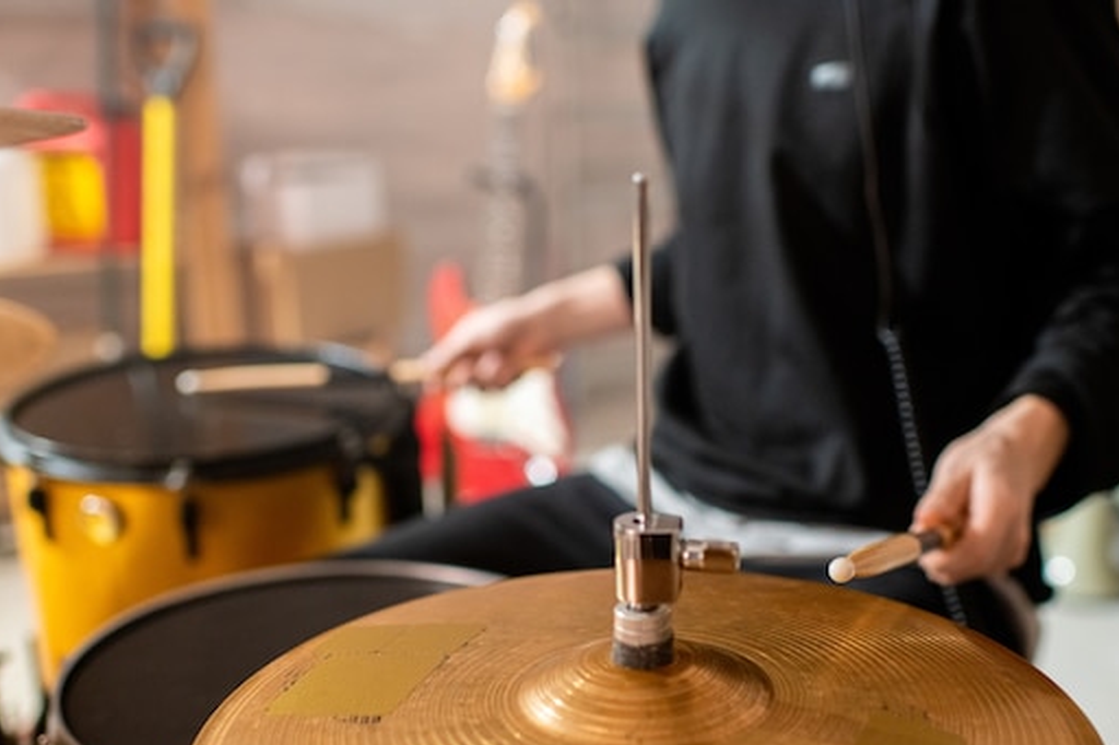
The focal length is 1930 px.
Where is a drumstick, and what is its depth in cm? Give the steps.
Location: (283, 376)
Edge pixels: (175, 381), (427, 372)
Span in pixels = sqrt((427 - 175)^2 + (381 - 372)^2) = 252 px
Physical span: about 25.1 cm
Distance = focal length * physical span / span in pixels = 1930 * 25.1 / 252 = 192.2 cm
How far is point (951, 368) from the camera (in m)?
1.580
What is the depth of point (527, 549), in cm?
169.0
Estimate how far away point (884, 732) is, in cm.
115.2
